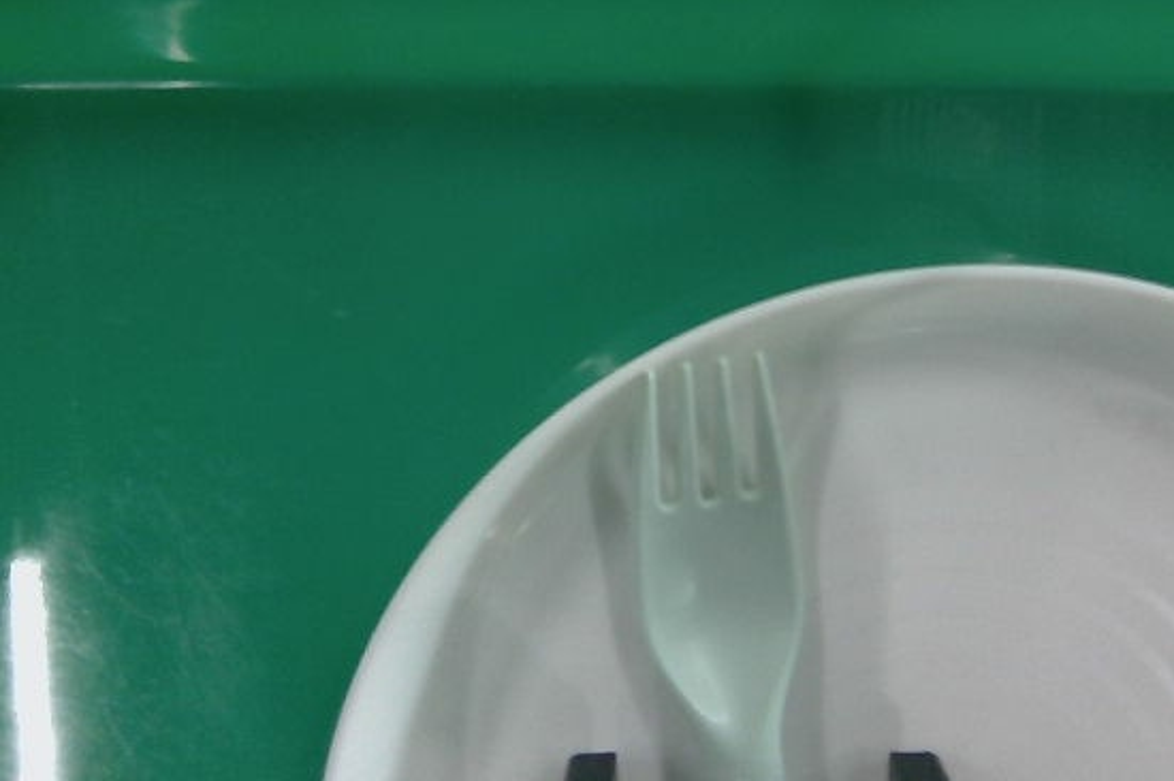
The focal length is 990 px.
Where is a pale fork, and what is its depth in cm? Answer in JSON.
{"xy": [720, 600], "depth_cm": 14.8}
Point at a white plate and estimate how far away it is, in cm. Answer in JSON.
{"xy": [1066, 504], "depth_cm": 15.1}
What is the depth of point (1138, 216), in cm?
15.3
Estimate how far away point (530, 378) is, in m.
0.155
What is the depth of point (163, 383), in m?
0.155
